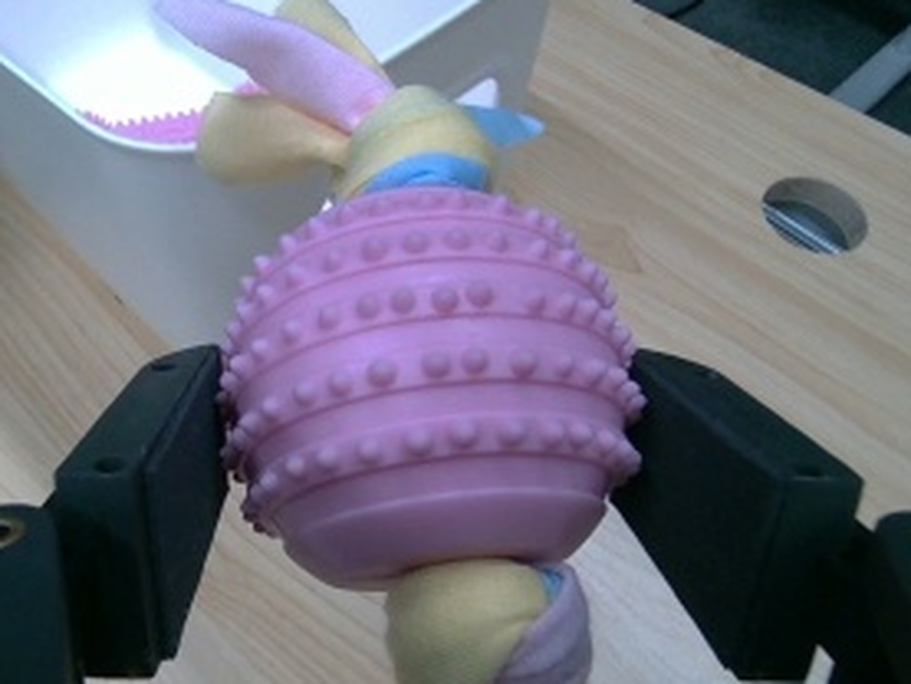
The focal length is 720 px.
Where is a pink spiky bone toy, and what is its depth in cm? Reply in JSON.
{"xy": [435, 399], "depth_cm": 7.6}
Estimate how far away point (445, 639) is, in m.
0.075
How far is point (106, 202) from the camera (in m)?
0.215
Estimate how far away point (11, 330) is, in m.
0.322
